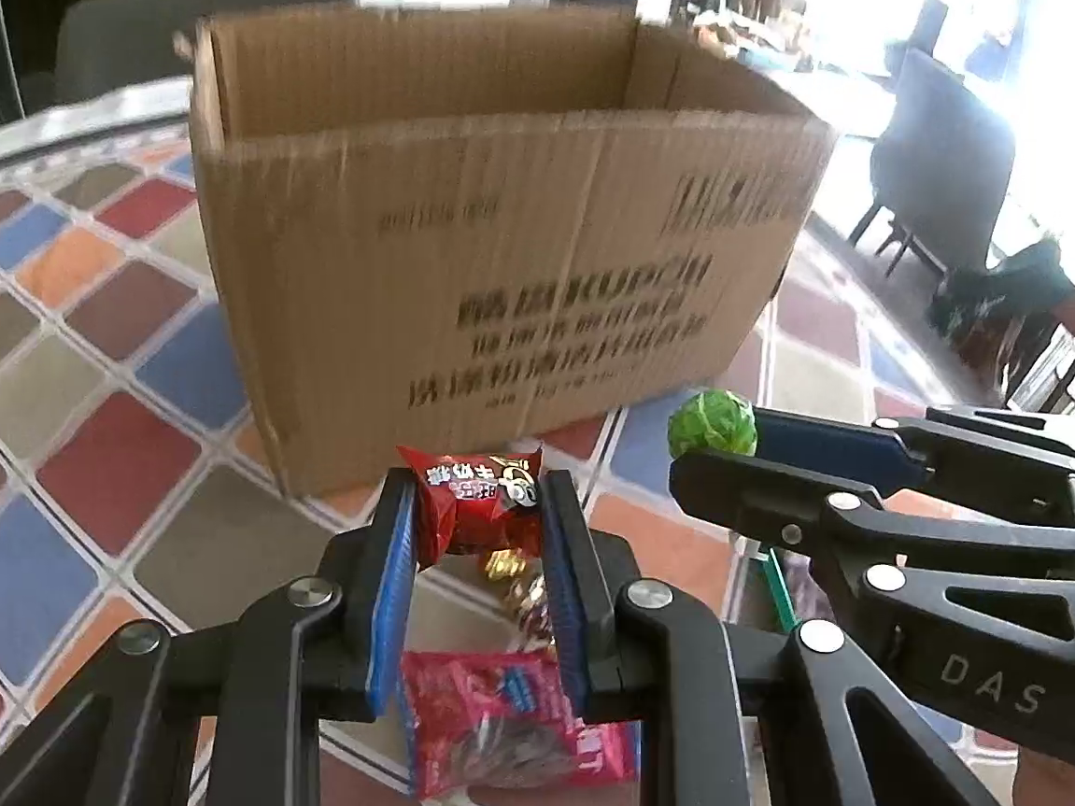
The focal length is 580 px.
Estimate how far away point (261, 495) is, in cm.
22.0
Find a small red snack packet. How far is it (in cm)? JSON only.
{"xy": [472, 501], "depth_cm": 11.6}
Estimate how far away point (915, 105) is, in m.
0.967
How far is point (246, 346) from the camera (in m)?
0.151
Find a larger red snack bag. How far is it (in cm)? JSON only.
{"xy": [512, 724], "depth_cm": 15.6}
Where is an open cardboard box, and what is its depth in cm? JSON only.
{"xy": [485, 247], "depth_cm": 15.7}
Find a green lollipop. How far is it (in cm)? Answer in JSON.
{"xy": [712, 422], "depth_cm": 13.7}
